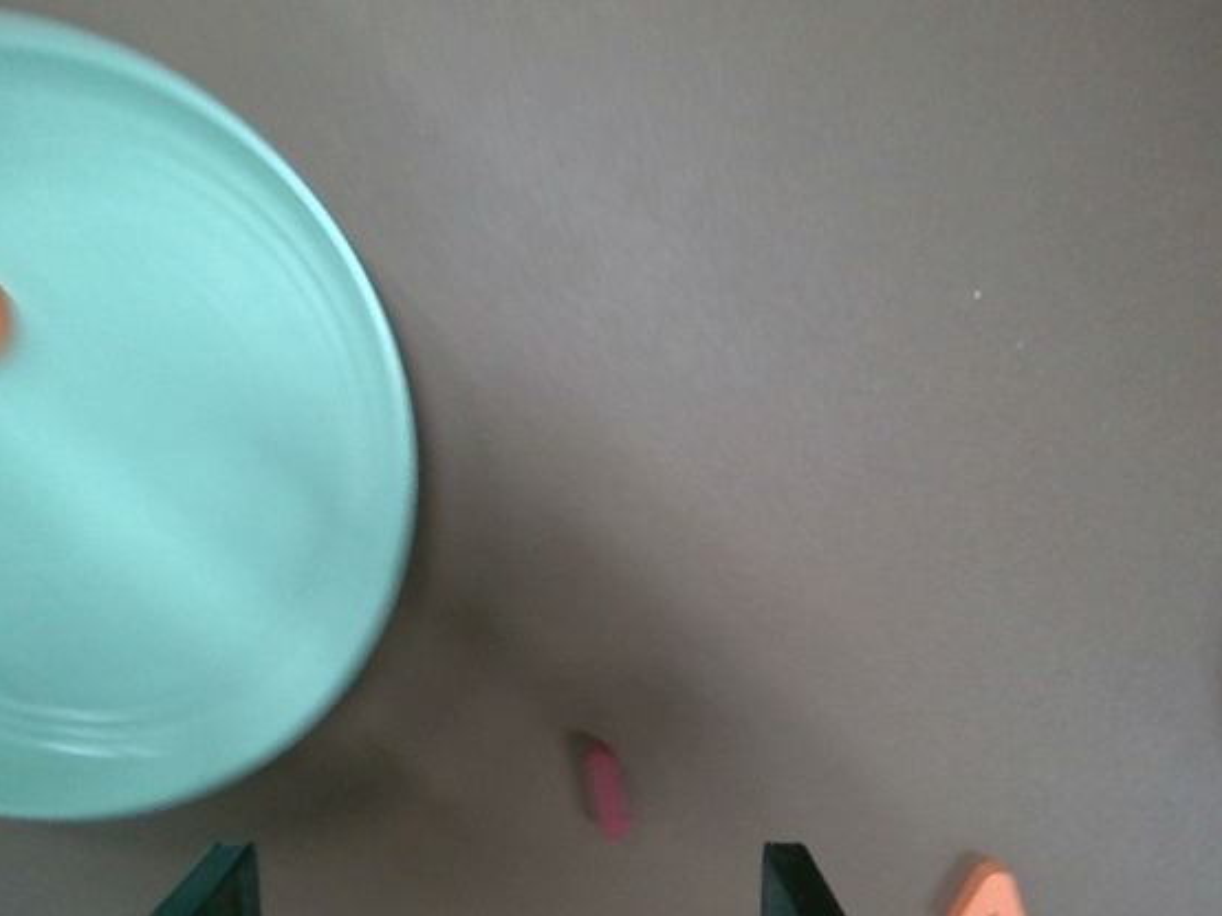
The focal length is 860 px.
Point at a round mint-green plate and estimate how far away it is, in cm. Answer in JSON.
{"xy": [186, 597], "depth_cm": 23.9}
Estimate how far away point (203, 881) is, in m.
0.132
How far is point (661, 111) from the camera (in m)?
0.224
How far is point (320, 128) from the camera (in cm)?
22.3
